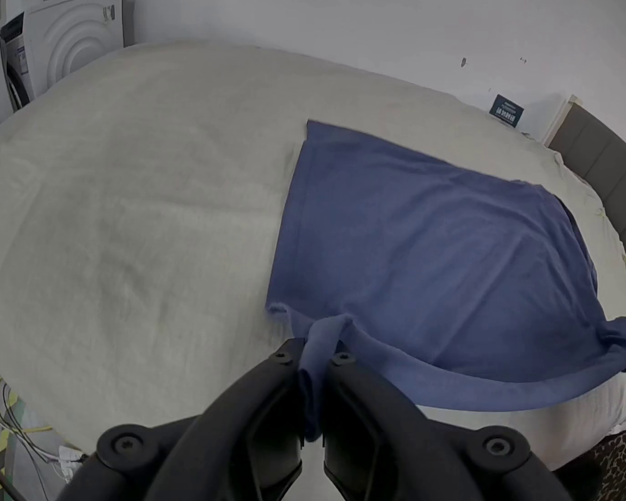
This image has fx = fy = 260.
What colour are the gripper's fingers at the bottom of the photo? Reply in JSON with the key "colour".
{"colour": "black"}
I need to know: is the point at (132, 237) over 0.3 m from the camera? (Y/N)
N.
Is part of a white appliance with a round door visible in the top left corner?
Yes, it is.
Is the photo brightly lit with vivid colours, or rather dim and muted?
The photo is rather dim, with muted colours.
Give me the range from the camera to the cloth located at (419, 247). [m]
0.285 m.
